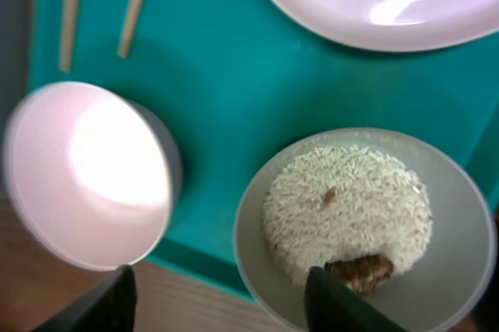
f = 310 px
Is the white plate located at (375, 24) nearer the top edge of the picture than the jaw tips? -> Yes.
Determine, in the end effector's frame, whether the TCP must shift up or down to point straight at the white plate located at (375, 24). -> Up.
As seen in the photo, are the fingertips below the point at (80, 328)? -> No.
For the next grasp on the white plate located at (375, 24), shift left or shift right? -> Right.
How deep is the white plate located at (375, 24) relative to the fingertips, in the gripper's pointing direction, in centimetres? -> Approx. 11.4 cm.
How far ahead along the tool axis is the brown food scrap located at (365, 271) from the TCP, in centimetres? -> Approx. 6.4 cm.
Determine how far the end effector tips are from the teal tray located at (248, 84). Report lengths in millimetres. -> Approx. 139 mm.
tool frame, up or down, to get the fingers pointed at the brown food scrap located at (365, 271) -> Down.
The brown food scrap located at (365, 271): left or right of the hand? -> Right.
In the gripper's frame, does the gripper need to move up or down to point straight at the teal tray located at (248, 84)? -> Up.
